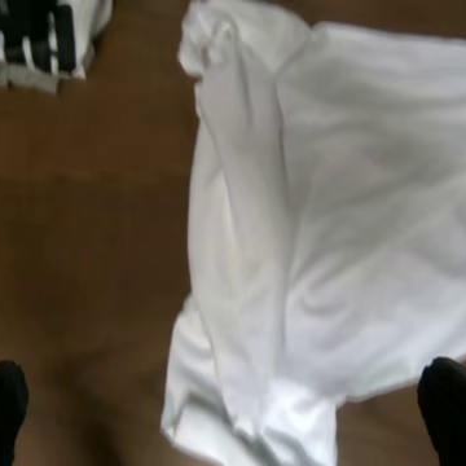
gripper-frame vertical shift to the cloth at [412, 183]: down by 0.071 metres
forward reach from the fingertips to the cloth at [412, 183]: 0.339 metres
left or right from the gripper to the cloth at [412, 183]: right
